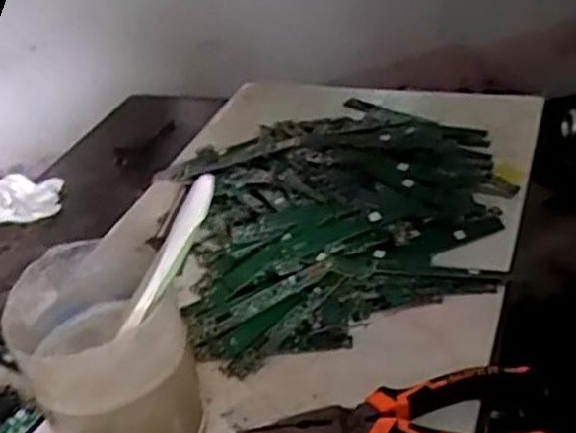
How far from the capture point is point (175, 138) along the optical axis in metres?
0.674

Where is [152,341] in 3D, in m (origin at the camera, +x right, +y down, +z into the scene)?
(-0.060, 0.056, 0.324)

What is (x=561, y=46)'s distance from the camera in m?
1.185

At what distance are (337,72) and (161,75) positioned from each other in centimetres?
34.6

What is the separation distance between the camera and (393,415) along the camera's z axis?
36.3cm

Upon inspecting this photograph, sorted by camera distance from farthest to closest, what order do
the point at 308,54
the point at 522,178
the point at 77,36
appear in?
the point at 308,54
the point at 77,36
the point at 522,178

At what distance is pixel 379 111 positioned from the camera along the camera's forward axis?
2.095 feet

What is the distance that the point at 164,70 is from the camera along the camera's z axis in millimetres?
1332

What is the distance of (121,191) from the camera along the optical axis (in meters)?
0.604

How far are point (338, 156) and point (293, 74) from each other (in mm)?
933

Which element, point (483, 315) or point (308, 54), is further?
point (308, 54)

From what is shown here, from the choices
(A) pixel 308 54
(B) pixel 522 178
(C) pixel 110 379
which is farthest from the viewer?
(A) pixel 308 54

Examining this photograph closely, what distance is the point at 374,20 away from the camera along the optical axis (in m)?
1.338

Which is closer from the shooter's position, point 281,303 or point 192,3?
point 281,303

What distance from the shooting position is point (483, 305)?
43.6 cm

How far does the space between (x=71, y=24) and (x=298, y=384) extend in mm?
973

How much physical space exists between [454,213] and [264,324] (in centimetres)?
15.7

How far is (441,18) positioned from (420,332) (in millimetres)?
999

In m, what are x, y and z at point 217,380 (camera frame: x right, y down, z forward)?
(-0.041, 0.094, 0.417)

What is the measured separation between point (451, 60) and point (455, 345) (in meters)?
0.977

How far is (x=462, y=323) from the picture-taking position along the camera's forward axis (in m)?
0.427

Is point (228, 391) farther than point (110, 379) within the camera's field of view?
Yes

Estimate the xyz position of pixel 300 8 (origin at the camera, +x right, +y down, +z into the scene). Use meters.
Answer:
(0.023, -0.378, 1.319)
